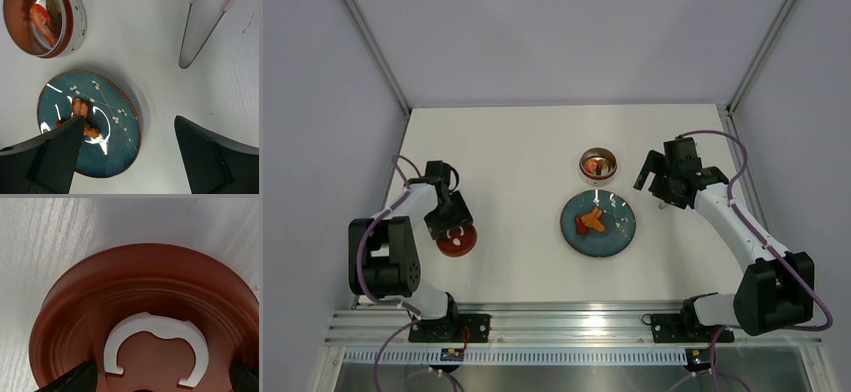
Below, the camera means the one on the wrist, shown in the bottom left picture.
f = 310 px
The red lid at (x=153, y=326) is how far from the camera?
[A] 2.7 centimeters
[B] 1.2 centimeters
[C] 5.9 centimeters
[D] 12.7 centimeters
[D]

